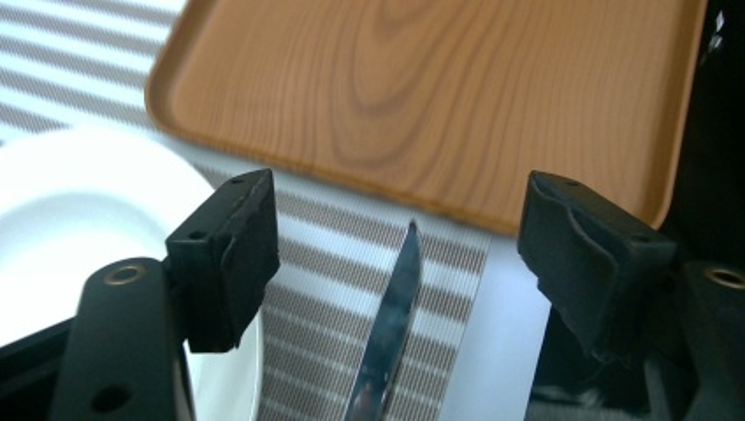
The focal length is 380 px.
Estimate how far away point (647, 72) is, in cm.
18.5
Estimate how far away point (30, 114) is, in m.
0.23
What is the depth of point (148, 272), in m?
0.07
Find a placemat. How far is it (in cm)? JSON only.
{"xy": [334, 290], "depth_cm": 17.9}
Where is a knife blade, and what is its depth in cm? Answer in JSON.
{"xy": [392, 323], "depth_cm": 16.7}
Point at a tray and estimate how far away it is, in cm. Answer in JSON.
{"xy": [440, 97], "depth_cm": 19.6}
